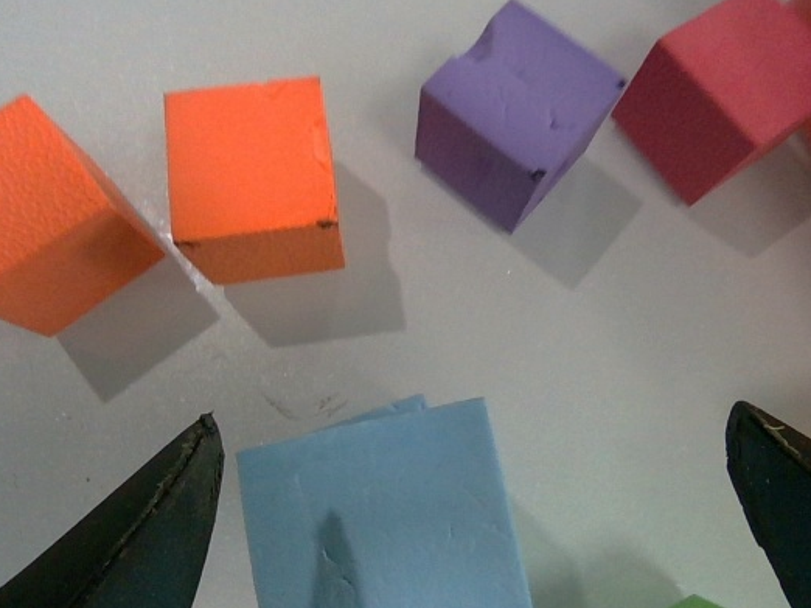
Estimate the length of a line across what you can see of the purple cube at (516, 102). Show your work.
True size ≈ 7.5 cm
Edges: (447, 184), (569, 41)
Apparent size = √((569 − 447)² + (184 − 41)²) = 188 px
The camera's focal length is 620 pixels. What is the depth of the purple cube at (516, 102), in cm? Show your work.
Distance from the camera = focal length × true size / apparent size = 620 × 7.5 / 188 = 24.7 cm
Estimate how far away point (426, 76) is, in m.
0.296
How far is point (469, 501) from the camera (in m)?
0.138
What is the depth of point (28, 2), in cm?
29.8
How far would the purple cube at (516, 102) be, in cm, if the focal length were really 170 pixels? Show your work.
Distance from the camera = focal length × true size / apparent size = 170 × 7.5 / 188 = 6.8 cm
